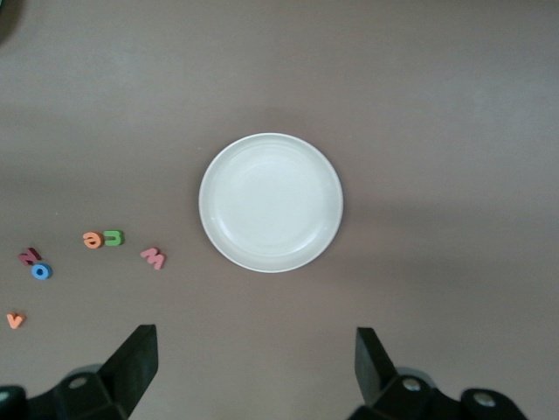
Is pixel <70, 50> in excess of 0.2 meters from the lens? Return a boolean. true
